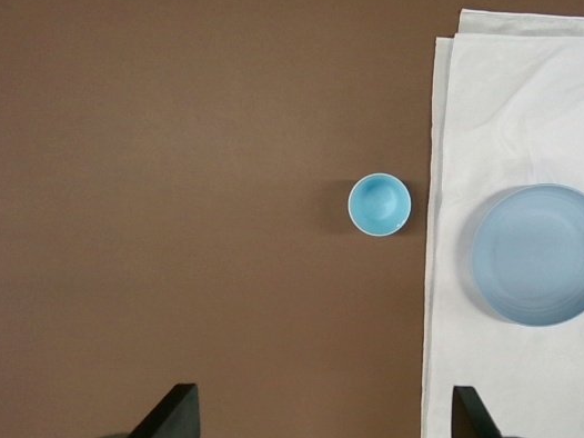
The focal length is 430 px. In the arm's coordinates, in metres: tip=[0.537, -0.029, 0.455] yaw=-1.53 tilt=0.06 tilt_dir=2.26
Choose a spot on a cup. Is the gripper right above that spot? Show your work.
Cup: pixel (379, 203)
Going straight down, the gripper lands at: (359, 252)
Gap right in the image ~ 0.029 m
Gap up in the image ~ 0.069 m
Image right, in the arm's axes = (cos(yaw), sin(yaw)) = (cos(-1.53), sin(-1.53)) = (0.041, -0.999)
Image up, in the arm's axes = (-sin(yaw), cos(yaw)) = (0.999, 0.041)
Move = gap right * image right + gap up * image up = 0.029 * (0.041, -0.999) + 0.069 * (0.999, 0.041) = (0.070, -0.026) m
Target = tip + move = (0.537, -0.029) + (0.070, -0.026) = (0.607, -0.055) m
Distance to move = sqrt(0.070**2 + (-0.026)**2) = 0.075 m
Lined up (within 0.02 m)? 0.075 >= 0.02, so no
